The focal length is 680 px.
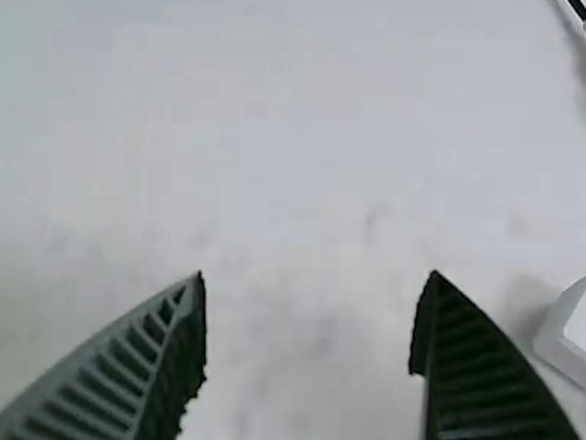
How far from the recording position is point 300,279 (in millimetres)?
232

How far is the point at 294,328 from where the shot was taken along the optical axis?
0.223 m

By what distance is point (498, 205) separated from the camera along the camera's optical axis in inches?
10.07

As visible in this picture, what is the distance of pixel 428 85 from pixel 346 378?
0.414ft

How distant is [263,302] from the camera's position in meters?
0.226

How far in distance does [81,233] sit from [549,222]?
166 mm

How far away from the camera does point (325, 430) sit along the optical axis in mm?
210

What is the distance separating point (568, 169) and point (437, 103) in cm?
5.4

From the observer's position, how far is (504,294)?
240mm

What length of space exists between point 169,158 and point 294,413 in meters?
0.099

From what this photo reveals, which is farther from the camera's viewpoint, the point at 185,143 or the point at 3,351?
the point at 185,143

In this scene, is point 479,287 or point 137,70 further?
point 137,70

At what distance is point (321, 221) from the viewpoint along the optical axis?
243mm

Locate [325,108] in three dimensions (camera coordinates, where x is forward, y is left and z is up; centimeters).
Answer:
(26.7, -1.3, 4.4)

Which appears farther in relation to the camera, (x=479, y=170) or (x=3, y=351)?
(x=479, y=170)

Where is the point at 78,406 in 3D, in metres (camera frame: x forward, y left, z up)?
(0.091, 0.029, -0.025)

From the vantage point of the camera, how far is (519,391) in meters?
0.097
